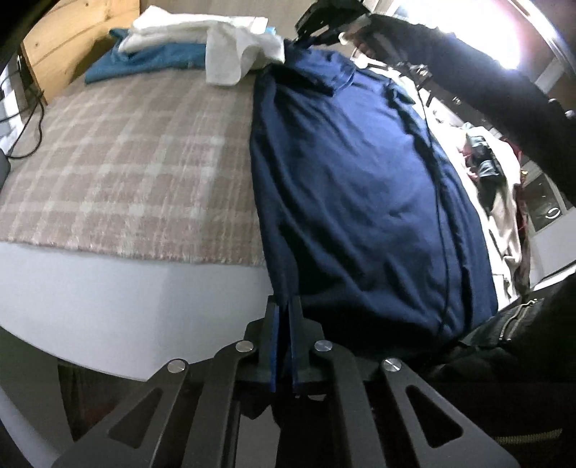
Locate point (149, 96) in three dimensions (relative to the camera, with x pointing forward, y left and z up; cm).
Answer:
(19.2, 17.0, 18.1)

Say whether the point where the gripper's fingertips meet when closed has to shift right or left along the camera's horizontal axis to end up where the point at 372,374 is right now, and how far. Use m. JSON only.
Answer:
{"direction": "right", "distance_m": 0.030}

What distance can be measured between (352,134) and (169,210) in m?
0.21

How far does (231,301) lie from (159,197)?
101 mm

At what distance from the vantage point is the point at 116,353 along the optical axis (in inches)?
3.72

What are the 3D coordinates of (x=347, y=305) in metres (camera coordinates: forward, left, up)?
(0.137, -0.041, -0.042)

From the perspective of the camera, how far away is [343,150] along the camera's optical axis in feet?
0.67

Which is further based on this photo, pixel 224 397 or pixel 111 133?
pixel 111 133

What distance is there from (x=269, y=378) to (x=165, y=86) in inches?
12.77

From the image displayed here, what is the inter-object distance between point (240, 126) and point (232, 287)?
16.6 cm

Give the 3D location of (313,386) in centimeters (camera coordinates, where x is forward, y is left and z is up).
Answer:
(6.1, -0.9, -4.8)

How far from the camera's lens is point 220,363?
6.4cm

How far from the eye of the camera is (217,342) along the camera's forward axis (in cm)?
12.0

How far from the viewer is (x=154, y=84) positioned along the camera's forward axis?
20.1 centimetres

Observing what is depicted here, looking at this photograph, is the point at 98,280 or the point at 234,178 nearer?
the point at 98,280

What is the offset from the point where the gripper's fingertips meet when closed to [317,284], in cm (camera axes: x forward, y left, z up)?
(1.0, -2.1, 0.7)

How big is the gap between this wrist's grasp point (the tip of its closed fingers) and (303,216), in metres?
0.06

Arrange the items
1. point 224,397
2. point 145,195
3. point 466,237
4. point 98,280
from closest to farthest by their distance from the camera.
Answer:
1. point 224,397
2. point 98,280
3. point 145,195
4. point 466,237

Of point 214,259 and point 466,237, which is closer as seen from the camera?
point 214,259

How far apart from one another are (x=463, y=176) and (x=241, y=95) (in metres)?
0.47

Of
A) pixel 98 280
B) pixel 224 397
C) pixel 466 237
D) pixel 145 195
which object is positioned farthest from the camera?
pixel 466 237

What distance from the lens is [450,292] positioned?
181mm

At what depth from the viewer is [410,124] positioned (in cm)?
29.9

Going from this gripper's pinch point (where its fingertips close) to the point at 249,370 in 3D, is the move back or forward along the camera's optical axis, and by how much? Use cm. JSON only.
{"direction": "back", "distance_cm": 6.5}

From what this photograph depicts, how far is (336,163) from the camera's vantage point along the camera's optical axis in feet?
0.63

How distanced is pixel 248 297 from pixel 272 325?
52 millimetres

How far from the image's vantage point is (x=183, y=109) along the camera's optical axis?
198mm
